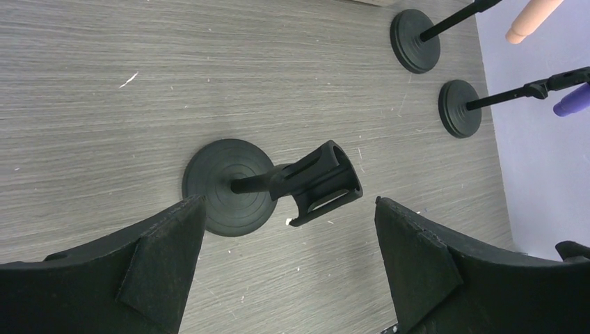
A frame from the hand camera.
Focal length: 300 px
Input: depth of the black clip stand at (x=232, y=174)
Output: It's about 33.7 centimeters away.
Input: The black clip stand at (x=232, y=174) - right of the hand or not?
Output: nope
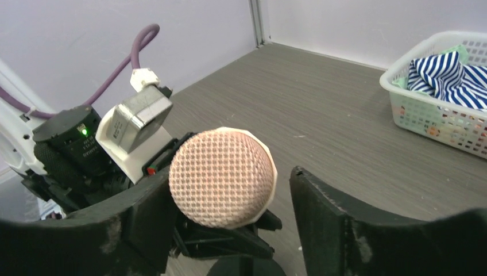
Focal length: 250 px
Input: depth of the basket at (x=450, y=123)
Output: It's about 39.1 centimeters away.
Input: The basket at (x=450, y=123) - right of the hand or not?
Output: yep
